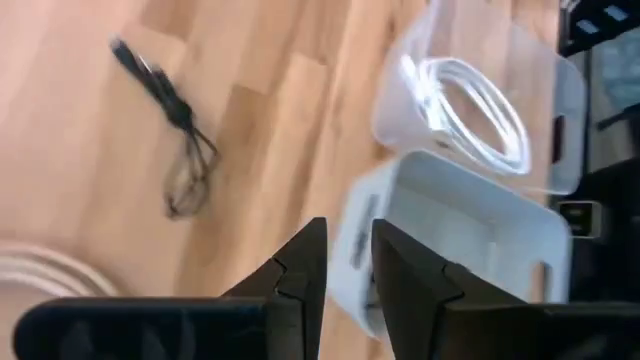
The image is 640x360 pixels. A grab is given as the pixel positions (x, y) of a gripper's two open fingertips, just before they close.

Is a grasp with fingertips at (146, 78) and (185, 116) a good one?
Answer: No

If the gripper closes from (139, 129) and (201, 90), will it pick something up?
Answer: Yes

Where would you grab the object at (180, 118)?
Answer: [[143, 110], [187, 85]]

